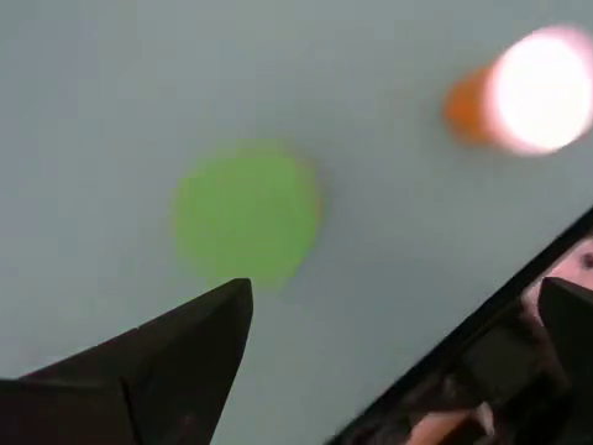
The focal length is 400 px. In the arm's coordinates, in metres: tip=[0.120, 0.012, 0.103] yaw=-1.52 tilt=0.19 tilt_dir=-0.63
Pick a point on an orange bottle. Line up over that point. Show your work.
Orange bottle: at (534, 90)
Where the gripper would land: (351, 213)
Offset right in the picture ≈ 0.065 m
Offset up in the picture ≈ 0.059 m
Picture right, in the arm's axes = (cos(yaw), sin(yaw)) = (cos(-1.52), sin(-1.52)) = (0.051, -0.999)
Picture up, in the arm's axes = (-sin(yaw), cos(yaw)) = (0.999, 0.051)
Move = offset right × picture right + offset up × picture up = 0.065 × (0.051, -0.999) + 0.059 × (0.999, 0.051) = (0.062, -0.062) m
Goal = tip + move = (0.120, 0.012) + (0.062, -0.062) = (0.182, -0.050) m
Length of the move = √(0.062² + (-0.062)²) = 0.088 m
Lined up already (within 0.02 m)? 0.088 ≥ 0.02, so no
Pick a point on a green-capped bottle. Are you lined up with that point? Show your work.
Green-capped bottle: at (246, 213)
Where the gripper would land: (351, 213)
Offset right in the picture ≈ -0.056 m
Offset up in the picture ≈ 0.002 m
Picture right, in the arm's axes = (cos(yaw), sin(yaw)) = (cos(-1.52), sin(-1.52)) = (0.051, -0.999)
Picture up, in the arm's axes = (-sin(yaw), cos(yaw)) = (0.999, 0.051)
Move = offset right × picture right + offset up × picture up = -0.056 × (0.051, -0.999) + 0.002 × (0.999, 0.051) = (-0.001, 0.056) m
Goal = tip + move = (0.120, 0.012) + (-0.001, 0.056) = (0.119, 0.068) m
Length of the move = √((-0.001)² + 0.056²) = 0.056 m
Lined up (within 0.02 m)? 0.056 ≥ 0.02, so no
